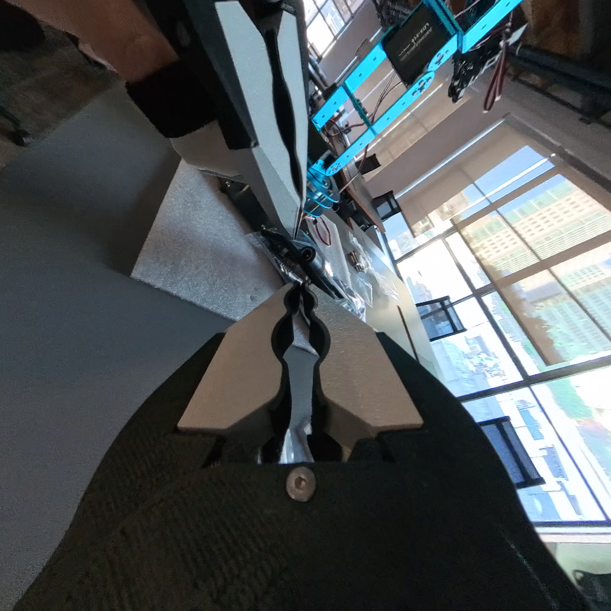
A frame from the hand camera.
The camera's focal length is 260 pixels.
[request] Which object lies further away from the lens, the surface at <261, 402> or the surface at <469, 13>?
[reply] The surface at <469, 13>
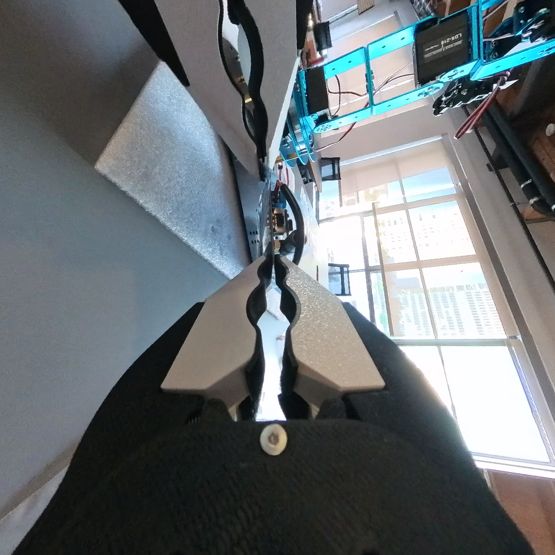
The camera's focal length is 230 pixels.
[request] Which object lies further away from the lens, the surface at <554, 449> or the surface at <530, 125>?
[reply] The surface at <530, 125>
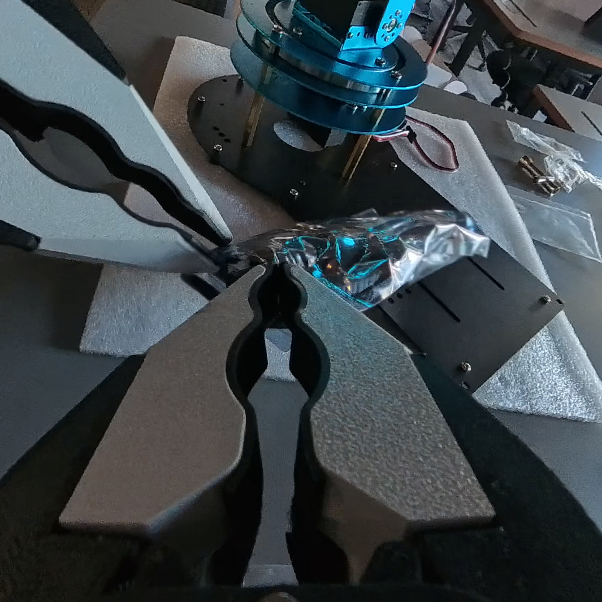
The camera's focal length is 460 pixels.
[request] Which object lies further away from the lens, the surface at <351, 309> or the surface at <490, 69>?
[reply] The surface at <490, 69>
